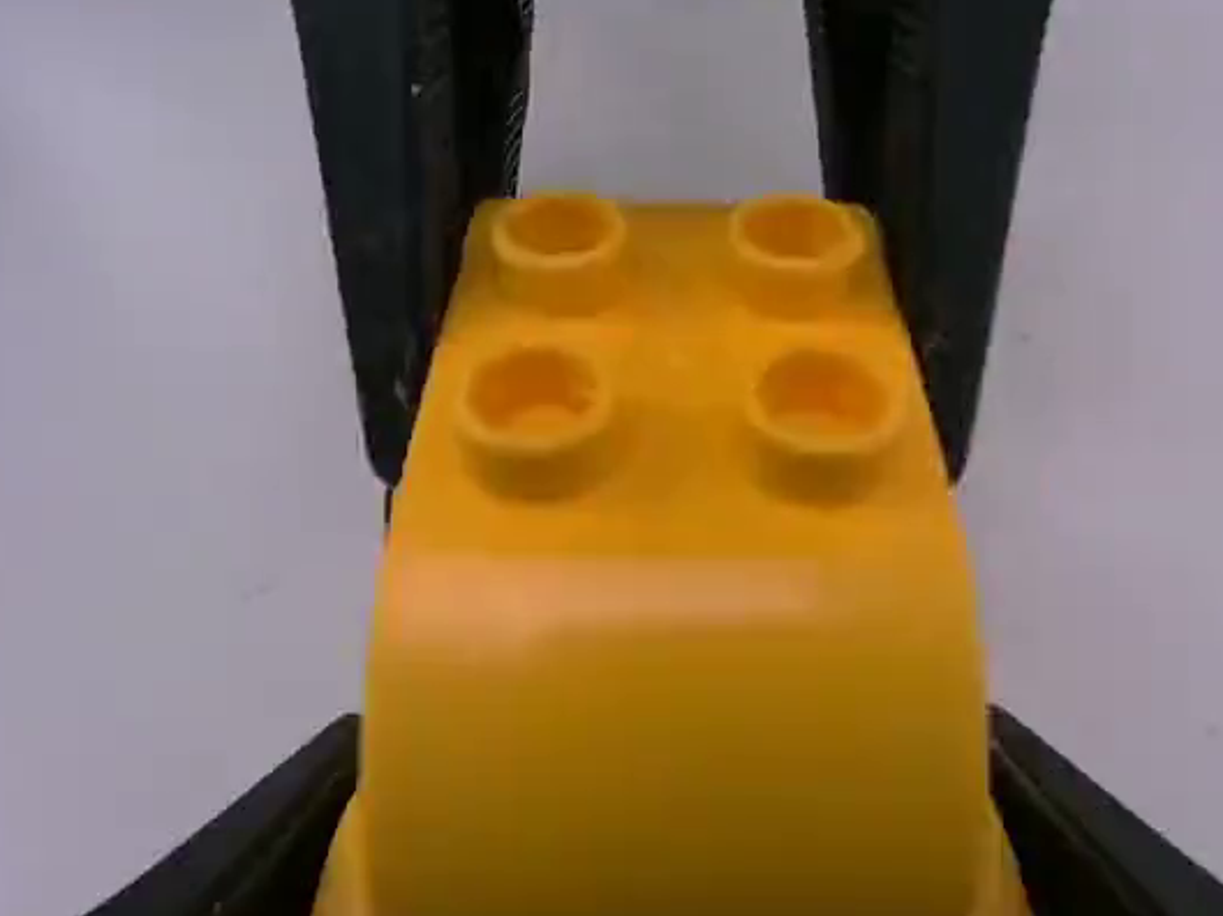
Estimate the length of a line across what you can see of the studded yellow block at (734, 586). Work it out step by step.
Real size ≈ 3.5 cm
Edges: (380, 586), (969, 586)
Apparent size = 969 − 380 = 589 px
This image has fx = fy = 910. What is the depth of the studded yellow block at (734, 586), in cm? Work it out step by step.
Depth = focal length × real size ÷ apparent size = 910 × 3.5 ÷ 589 = 5.4 cm
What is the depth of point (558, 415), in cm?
6.2
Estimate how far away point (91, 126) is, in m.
0.187
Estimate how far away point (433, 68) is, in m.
0.064
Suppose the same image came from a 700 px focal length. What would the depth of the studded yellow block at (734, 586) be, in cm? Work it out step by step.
Depth = focal length × real size ÷ apparent size = 700 × 3.5 ÷ 589 = 4.2 cm
